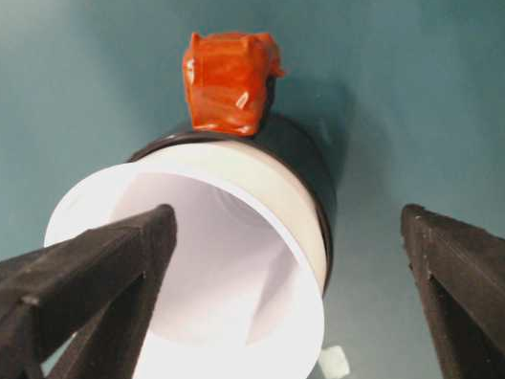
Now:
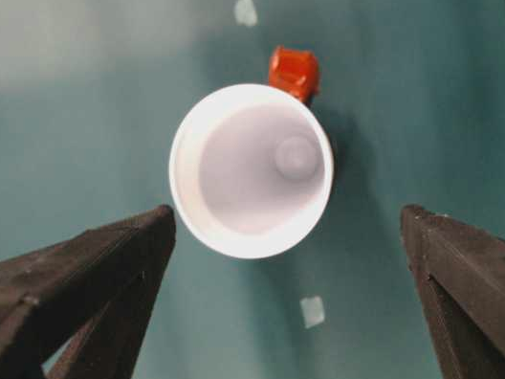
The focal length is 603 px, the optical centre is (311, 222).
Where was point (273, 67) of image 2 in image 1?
[189, 81]
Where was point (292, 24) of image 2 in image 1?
out of view
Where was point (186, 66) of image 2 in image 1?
[67, 45]
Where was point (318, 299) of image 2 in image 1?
[339, 349]
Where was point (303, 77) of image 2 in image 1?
[245, 92]
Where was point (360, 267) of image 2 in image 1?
[389, 300]
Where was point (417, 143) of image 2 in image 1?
[455, 110]
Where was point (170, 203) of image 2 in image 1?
hidden
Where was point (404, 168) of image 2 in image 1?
[438, 153]
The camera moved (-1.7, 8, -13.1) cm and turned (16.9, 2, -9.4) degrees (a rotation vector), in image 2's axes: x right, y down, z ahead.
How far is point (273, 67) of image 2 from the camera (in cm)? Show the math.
Same point in image 1: (189, 81)
Lens distortion: small
Without the rotation = (189, 81) rotated by (-16.9, -2, 9.4) degrees = (181, 241)
Parallax in y = 241 - 67 = 174 px
Pixels from centre = 241 - 222 = 19 px
Depth = (focal length * move down - pixels from centre * move ahead) / parallax = (603 * 8 - 19 * (-13.1)) / 174 = (4824 - (-248.9)) / 174 = 5072.9 / 174 = 29.2 cm
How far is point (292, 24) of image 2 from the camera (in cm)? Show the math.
Same point in image 1: out of view, so can't triangulate
Depth ≈ 35.8 cm
